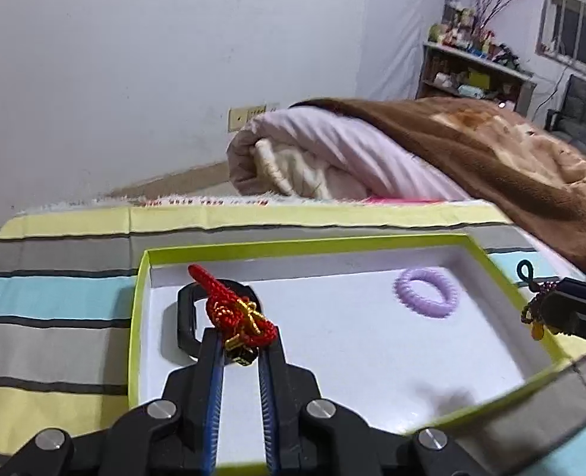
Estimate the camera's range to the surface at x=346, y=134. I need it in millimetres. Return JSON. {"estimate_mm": 589}
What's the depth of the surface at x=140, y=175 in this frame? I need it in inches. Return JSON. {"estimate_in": 46.9}
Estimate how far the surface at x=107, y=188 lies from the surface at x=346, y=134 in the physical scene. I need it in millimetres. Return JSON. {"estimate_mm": 892}
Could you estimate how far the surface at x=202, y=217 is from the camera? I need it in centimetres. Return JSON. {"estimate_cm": 32.6}
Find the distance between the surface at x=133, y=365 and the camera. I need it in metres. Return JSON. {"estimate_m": 0.160}
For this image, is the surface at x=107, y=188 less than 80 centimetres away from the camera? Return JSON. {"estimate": false}
